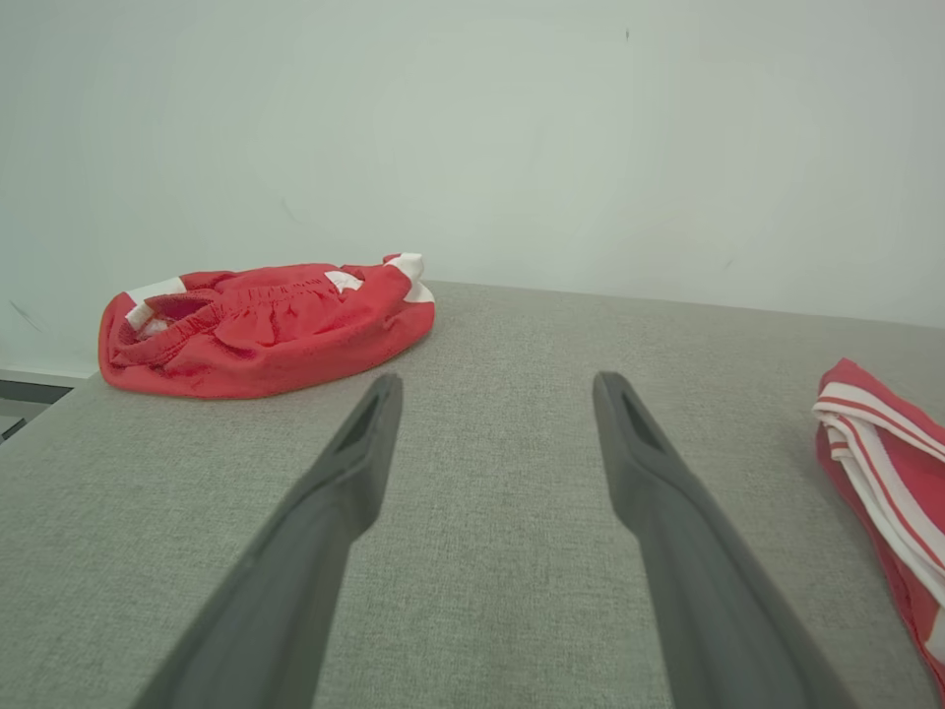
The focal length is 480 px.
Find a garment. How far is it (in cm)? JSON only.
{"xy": [266, 331], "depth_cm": 31.0}
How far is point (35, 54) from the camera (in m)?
0.561
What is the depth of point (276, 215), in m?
0.636
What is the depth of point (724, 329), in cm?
42.1
